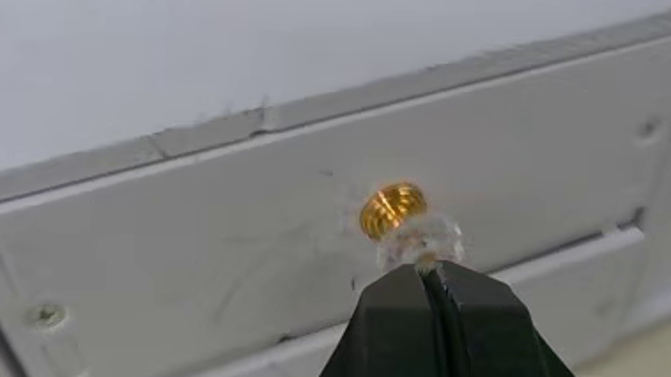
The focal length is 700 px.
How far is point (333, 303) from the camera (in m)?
0.149
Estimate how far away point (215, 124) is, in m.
0.117
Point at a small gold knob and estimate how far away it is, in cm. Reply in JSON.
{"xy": [399, 202], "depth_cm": 13.6}
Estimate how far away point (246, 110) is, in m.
0.118
